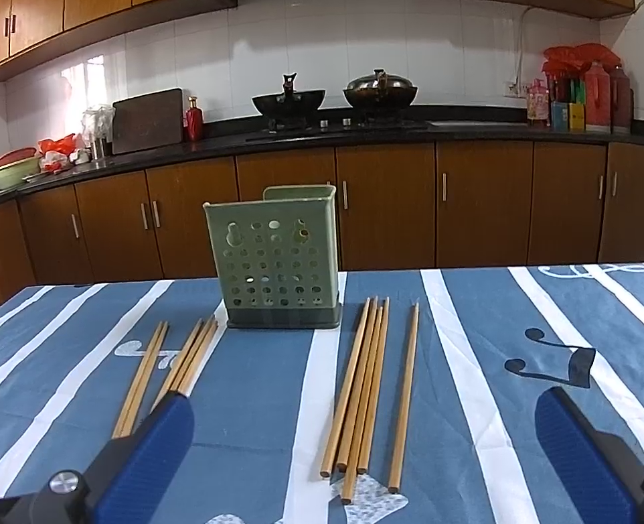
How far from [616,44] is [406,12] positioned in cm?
117.8

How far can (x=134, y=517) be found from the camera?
2.80 inches

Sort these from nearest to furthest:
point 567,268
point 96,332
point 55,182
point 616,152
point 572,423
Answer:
point 572,423 → point 96,332 → point 567,268 → point 616,152 → point 55,182

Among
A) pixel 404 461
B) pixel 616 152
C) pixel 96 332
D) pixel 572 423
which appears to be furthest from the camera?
pixel 616 152

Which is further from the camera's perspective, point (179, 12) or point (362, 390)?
point (179, 12)

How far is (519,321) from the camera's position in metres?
0.413

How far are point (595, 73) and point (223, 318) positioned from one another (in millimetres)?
1957

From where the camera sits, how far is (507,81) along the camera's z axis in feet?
6.096

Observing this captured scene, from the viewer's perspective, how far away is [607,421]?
24.9 cm

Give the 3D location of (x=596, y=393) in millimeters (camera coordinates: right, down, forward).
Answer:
(234, 112, 283)

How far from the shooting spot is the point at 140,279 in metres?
1.679

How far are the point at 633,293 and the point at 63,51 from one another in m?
2.635

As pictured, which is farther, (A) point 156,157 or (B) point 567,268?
(A) point 156,157

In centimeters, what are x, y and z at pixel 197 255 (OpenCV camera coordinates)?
(-51.3, -2.9, 163.6)

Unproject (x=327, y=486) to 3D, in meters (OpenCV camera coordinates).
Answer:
(0.001, 0.146, 0.241)

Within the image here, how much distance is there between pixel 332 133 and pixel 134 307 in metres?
1.177

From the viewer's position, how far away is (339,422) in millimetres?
294

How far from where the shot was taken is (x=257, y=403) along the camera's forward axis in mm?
330

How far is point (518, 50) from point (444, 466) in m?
2.216

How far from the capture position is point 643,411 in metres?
0.246

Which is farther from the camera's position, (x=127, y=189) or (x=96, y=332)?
(x=127, y=189)

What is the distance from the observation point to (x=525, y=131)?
1431 millimetres

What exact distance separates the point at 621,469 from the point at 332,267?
36.5 centimetres
